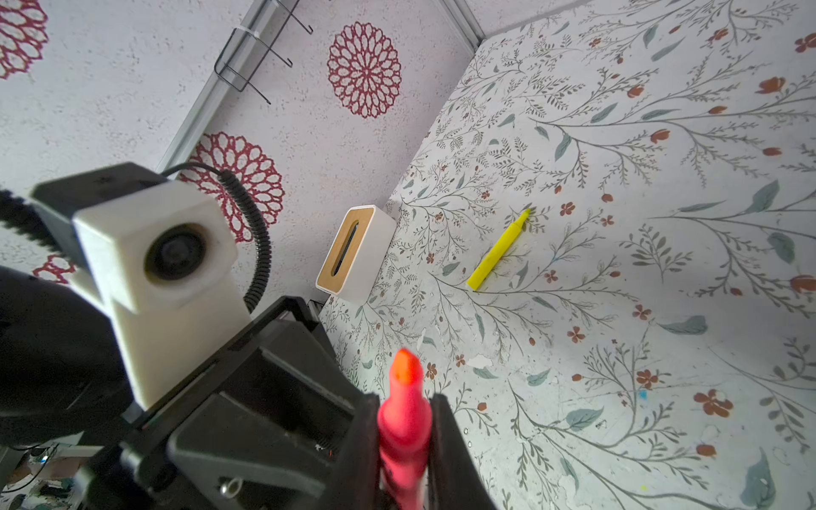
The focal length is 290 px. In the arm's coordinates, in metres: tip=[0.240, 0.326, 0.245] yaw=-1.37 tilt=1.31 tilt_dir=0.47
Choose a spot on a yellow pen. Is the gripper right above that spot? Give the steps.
Yellow pen: pixel (514, 229)
Going straight down, the gripper lands at: (614, 469)
Gap right in the image ≈ -0.004 m
Gap up in the image ≈ 0.230 m
Image right, in the arm's axes = (cos(yaw), sin(yaw)) = (cos(-1.37), sin(-1.37)) = (0.199, -0.980)
Image up, in the arm's axes = (-sin(yaw), cos(yaw)) = (0.980, 0.199)
Move = gap right × image right + gap up × image up = -0.004 × (0.199, -0.980) + 0.230 × (0.980, 0.199) = (0.225, 0.050) m
Goal = tip + move = (0.240, 0.326) + (0.225, 0.050) = (0.465, 0.376) m
Length of the move = √(0.225² + 0.050²) = 0.230 m
Lined up (within 0.02 m)? 0.230 ≥ 0.02, so no
